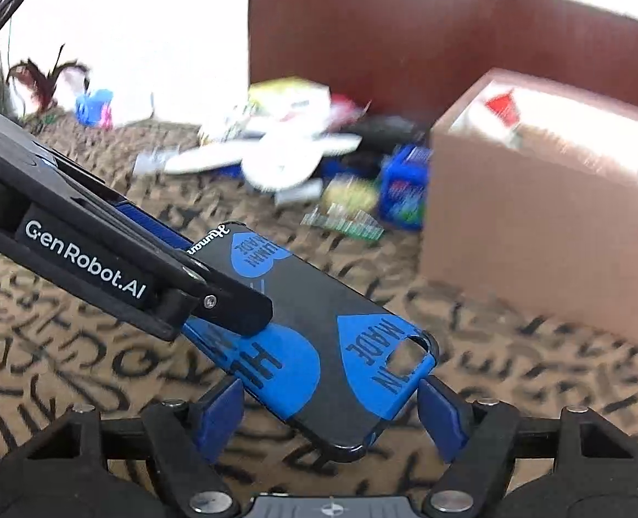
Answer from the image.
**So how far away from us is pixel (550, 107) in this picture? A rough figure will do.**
37 centimeters

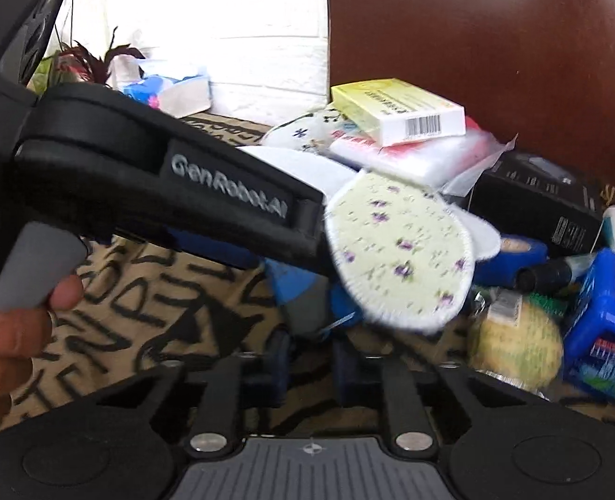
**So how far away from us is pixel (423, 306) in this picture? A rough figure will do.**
12 centimeters

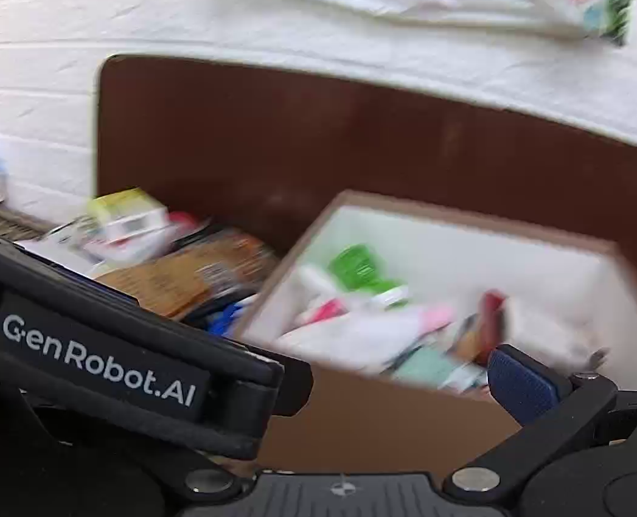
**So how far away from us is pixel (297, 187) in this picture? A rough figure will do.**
48 centimeters

